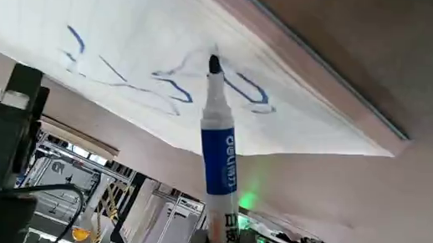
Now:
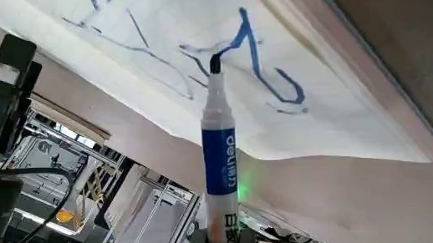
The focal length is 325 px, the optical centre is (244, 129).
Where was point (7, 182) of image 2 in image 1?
[22, 200]
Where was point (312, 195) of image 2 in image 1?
[310, 196]
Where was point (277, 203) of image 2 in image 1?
[281, 207]
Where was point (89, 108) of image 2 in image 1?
[96, 127]
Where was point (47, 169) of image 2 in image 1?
[57, 186]
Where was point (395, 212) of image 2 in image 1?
[386, 206]
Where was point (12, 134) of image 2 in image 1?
[25, 155]
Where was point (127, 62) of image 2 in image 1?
[122, 82]
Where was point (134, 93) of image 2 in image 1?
[134, 110]
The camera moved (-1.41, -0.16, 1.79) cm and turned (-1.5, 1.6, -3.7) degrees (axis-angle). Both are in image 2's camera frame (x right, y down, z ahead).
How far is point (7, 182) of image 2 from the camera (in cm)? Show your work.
Match in image 1: (22, 200)
Lens distortion: small
With the camera's turn undone = (22, 200) rotated by (1.5, -1.6, 3.7) degrees = (6, 178)
Disparity in y = 178 − 182 = -4 px, too small to triangulate
Depth ≈ 27.1 cm
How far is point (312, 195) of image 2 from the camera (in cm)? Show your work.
Match in image 1: (310, 196)
Lens distortion: small
With the camera's turn undone = (310, 196) rotated by (1.5, -1.6, 3.7) degrees = (296, 191)
Disparity in x = 296 − 312 = -16 px
Pixels from centre = 296 − 244 = 52 px
Depth = (focal length × move right − pixels from centre × move ahead) / disparity = (325 × (-1.41) − 52 × 1.79) / (-16) = (-458.25 − 93.08) / (-16) = -551.33 / (-16) = 34.5 cm
